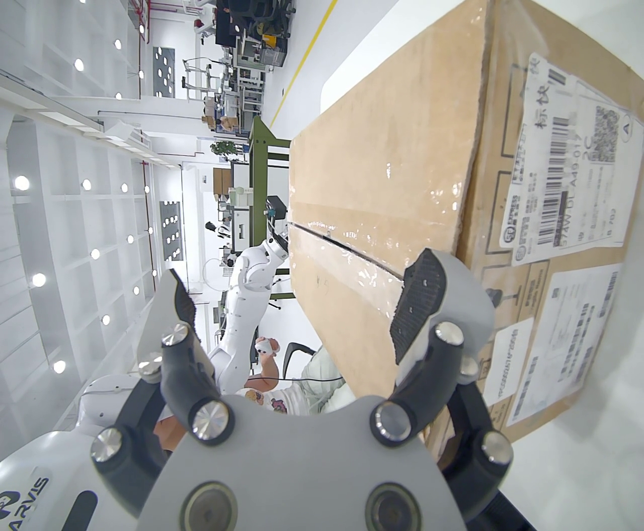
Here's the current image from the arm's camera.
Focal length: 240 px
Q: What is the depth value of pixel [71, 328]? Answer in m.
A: 4.17
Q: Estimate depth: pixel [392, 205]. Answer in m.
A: 0.13
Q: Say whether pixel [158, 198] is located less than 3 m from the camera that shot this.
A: no
